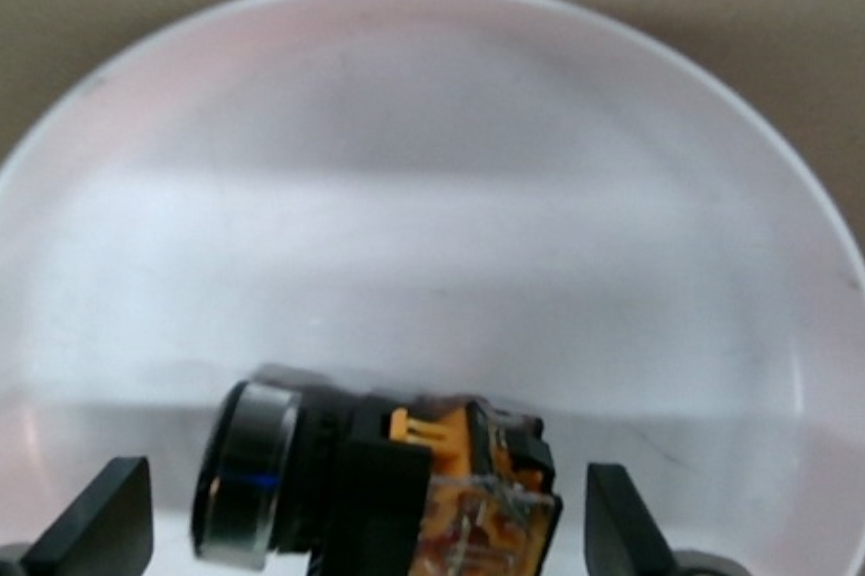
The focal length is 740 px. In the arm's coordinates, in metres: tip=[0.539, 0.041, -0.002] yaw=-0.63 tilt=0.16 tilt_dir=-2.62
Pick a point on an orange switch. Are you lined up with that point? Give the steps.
Orange switch: pixel (381, 525)
Going straight down, the gripper lands at: (374, 481)
Offset right in the picture ≈ 0.005 m
Offset up in the picture ≈ 0.009 m, after correcting for the viewing angle (in raw pixels, the point is below the landing spot)
Picture right, in the arm's axes = (cos(yaw), sin(yaw)) = (cos(-0.63), sin(-0.63)) = (0.808, -0.589)
Picture up, in the arm's axes = (-sin(yaw), cos(yaw)) = (0.589, 0.808)
Move = offset right · picture right + offset up · picture up = 0.005 · (0.808, -0.589) + 0.009 · (0.589, 0.808) = (0.009, 0.004) m
Goal = tip + move = (0.539, 0.041) + (0.009, 0.004) = (0.548, 0.045) m
Distance to move = √(0.009² + 0.004²) = 0.010 m
Lined up (within 0.02 m)? 0.010 < 0.02, so yes
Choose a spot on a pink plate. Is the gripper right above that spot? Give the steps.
Pink plate: pixel (94, 247)
Going straight down, the gripper lands at: (374, 481)
Offset right in the picture ≈ -0.055 m
Offset up in the picture ≈ 0.054 m
Picture right, in the arm's axes = (cos(yaw), sin(yaw)) = (cos(-0.63), sin(-0.63)) = (0.808, -0.589)
Picture up, in the arm's axes = (-sin(yaw), cos(yaw)) = (0.589, 0.808)
Move = offset right · picture right + offset up · picture up = -0.055 · (0.808, -0.589) + 0.054 · (0.589, 0.808) = (-0.013, 0.076) m
Goal = tip + move = (0.539, 0.041) + (-0.013, 0.076) = (0.526, 0.117) m
Distance to move = √((-0.013)² + 0.076²) = 0.077 m
Lined up (within 0.02 m)? 0.077 ≥ 0.02, so no
